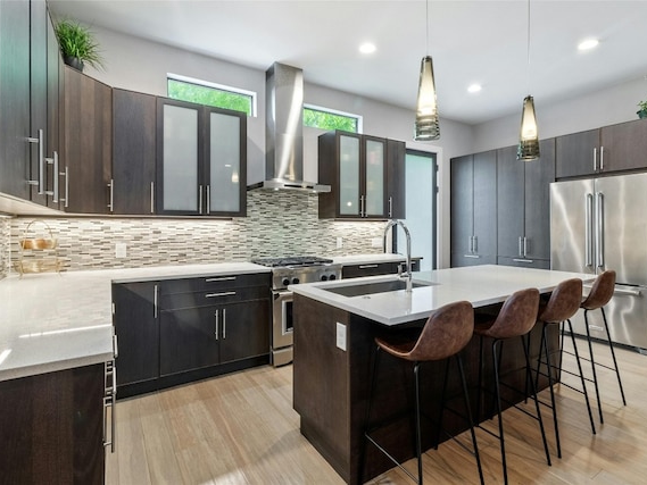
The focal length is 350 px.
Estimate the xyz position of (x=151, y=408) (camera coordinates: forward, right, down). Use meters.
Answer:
(2.68, -1.28, 1.24)

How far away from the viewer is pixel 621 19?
9.89 feet

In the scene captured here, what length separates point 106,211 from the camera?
2.95m

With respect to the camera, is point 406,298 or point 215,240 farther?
point 215,240

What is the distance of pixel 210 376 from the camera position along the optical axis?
320cm

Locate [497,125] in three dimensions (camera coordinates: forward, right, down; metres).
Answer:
(5.77, 2.90, -1.95)

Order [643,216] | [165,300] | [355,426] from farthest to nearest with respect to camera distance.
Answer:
[643,216] → [165,300] → [355,426]

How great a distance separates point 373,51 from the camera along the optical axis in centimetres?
360

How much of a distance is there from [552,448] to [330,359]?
58.2 inches

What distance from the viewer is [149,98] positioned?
310cm

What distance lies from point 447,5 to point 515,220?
10.2ft

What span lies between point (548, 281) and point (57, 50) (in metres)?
3.71

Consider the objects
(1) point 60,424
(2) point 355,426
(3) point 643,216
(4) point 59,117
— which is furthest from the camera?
(3) point 643,216

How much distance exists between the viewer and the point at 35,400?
111 centimetres

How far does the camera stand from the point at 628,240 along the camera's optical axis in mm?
3705

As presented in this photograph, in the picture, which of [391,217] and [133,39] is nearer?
[133,39]

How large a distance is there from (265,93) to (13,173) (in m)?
3.16

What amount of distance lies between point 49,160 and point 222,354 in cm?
202

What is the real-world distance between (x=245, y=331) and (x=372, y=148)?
8.88 feet

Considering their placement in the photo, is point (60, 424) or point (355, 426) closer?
point (60, 424)

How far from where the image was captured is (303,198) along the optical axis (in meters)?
4.35

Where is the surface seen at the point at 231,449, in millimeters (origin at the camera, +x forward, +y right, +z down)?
(2179, -561, 1267)

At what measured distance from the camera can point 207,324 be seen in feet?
10.2
